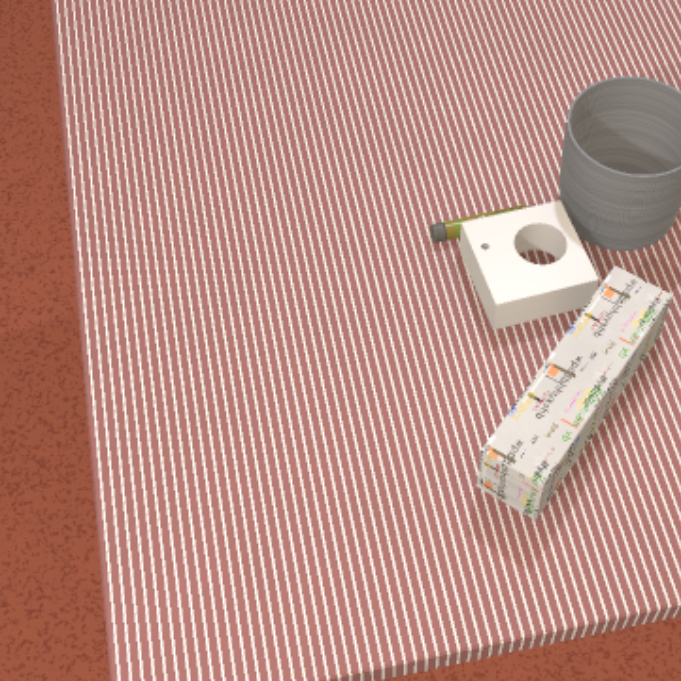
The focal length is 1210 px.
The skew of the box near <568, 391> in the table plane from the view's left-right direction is 55°.
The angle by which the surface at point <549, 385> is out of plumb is 90°.
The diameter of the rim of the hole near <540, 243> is 1.9 inches.
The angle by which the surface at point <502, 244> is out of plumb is 89°.
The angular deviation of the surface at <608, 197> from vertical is 1°.
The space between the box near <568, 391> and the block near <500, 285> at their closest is 0.4 inches.
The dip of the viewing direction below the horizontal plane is 56°.
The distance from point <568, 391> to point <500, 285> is 5.2 inches.
